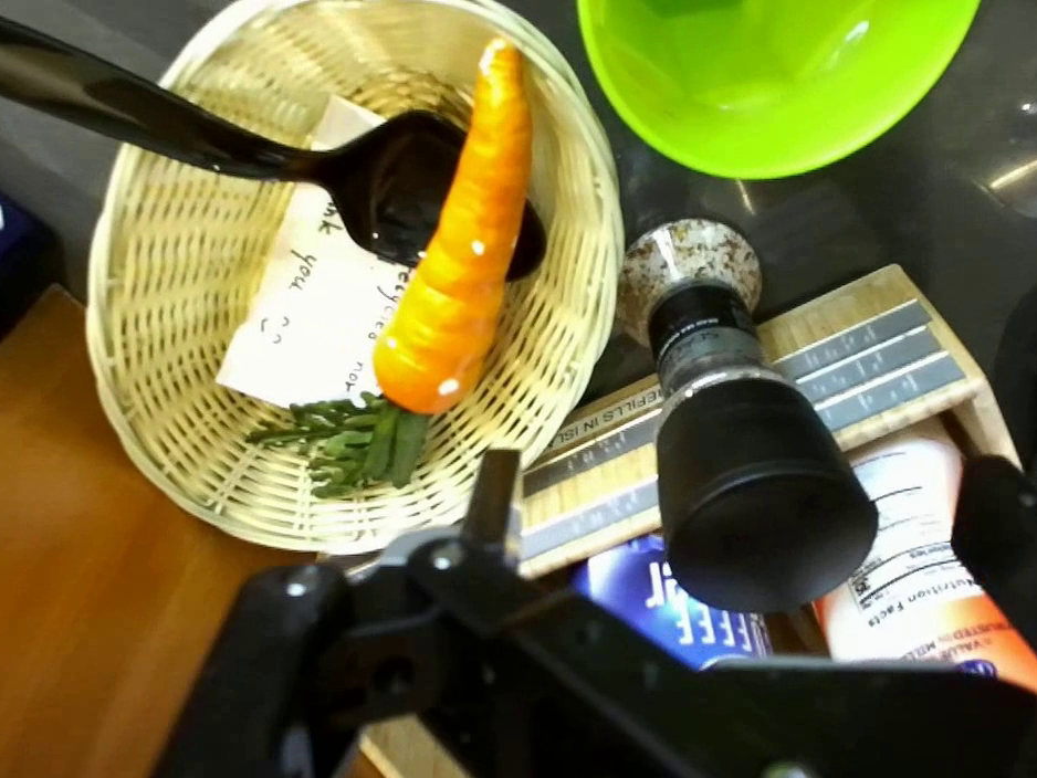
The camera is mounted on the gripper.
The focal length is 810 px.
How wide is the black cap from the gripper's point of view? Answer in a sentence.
The span of the black cap from edge to edge is 2.1 in.

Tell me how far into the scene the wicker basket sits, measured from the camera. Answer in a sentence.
The depth of the wicker basket is 12.3 in.

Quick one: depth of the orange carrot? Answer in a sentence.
From the viewpoint of this photo, the orange carrot is 10.4 in away.

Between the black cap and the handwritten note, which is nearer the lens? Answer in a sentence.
Of the two, the handwritten note and the black cap, the one nearest the camera is the black cap.

